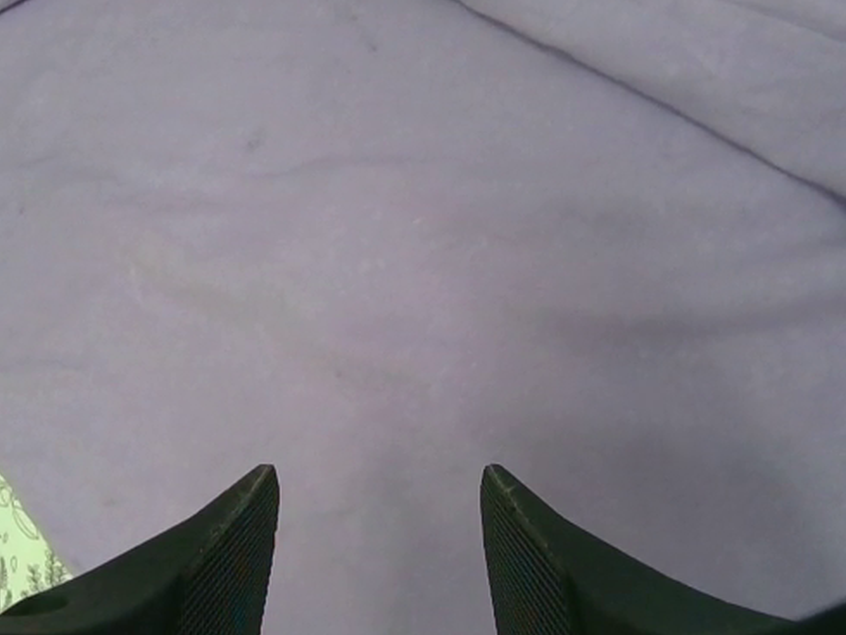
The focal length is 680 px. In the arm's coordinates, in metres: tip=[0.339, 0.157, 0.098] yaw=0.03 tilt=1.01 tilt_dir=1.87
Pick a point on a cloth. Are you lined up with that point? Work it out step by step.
Cloth: pixel (311, 223)
Where the gripper would land if it went straight down: (478, 471)
Error right in the image ~ -0.062 m
Error up in the image ~ 0.092 m
Image right, in the arm's axes = (cos(yaw), sin(yaw)) = (cos(0.03), sin(0.03)) = (1.000, 0.030)
Image up, in the arm's axes = (-sin(yaw), cos(yaw)) = (-0.030, 1.000)
Move = error right * image right + error up * image up = -0.062 * (1.000, 0.030) + 0.092 * (-0.030, 1.000) = (-0.065, 0.090) m
Goal = tip + move = (0.339, 0.157) + (-0.065, 0.090) = (0.274, 0.247) m
Length of the move = sqrt((-0.065)**2 + 0.090**2) = 0.111 m
Lined up (within 0.02 m)? 0.111 >= 0.02, so no
